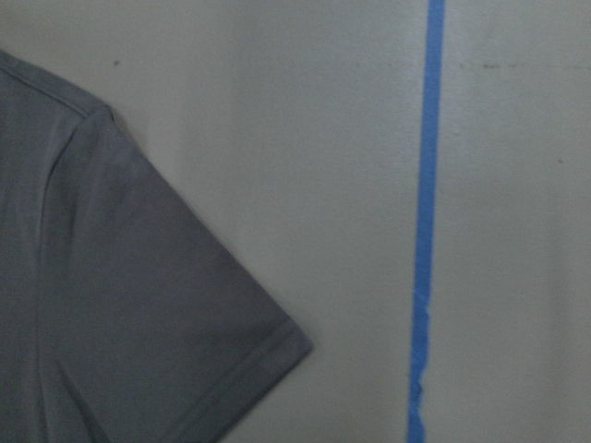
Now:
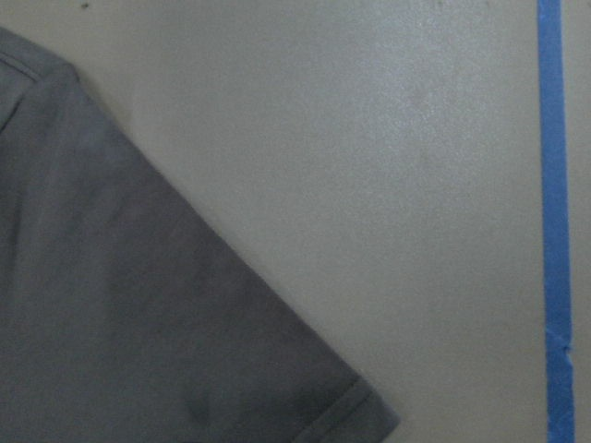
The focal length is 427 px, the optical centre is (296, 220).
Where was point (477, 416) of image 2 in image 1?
[364, 345]
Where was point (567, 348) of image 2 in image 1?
[426, 303]
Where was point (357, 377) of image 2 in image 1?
[289, 318]
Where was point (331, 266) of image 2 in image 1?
[275, 246]
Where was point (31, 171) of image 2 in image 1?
[82, 179]
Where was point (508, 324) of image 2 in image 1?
[388, 286]
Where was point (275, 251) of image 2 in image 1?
[240, 235]
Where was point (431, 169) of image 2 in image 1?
[345, 182]
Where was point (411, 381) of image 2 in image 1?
[323, 321]
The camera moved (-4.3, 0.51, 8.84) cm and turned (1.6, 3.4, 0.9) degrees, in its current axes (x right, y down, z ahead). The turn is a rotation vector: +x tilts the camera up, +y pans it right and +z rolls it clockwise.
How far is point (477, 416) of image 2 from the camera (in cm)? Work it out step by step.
Same point in image 1: (364, 345)
Lens distortion: small
With the camera's turn undone = (364, 345) rotated by (-1.6, -3.4, -0.9) degrees = (341, 356)
Shift in x = 341 - 477 = -136 px
Pixels from centre = 341 - 296 = 45 px
Depth = (focal length · move right - pixels from centre · move ahead) / shift = (427 · (-4.3) - 45 · 8.84) / (-136) = (-1836.1 - 397.8) / (-136) = -2233.9 / (-136) = 16.4 cm
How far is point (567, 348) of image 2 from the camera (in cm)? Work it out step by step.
Same point in image 1: (426, 303)
Lens distortion: small
With the camera's turn undone = (426, 303) rotated by (-1.6, -3.4, -0.9) degrees = (401, 312)
Shift in x = 401 - 567 = -166 px
Pixels from centre = 401 - 296 = 105 px
Depth = (focal length · move right - pixels from centre · move ahead) / shift = (427 · (-4.3) - 105 · 8.84) / (-166) = (-1836.1 - 928.2) / (-166) = -2764.3 / (-166) = 16.7 cm
